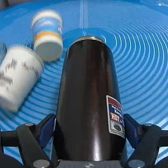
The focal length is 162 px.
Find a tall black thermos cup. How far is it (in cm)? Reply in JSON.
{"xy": [89, 93], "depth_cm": 13.2}
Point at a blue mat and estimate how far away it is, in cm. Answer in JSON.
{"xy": [165, 66], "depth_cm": 27.3}
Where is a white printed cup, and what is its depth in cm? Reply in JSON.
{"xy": [15, 78], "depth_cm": 20.5}
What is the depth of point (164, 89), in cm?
23.8
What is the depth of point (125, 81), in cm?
25.4
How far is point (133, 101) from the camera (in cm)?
22.7
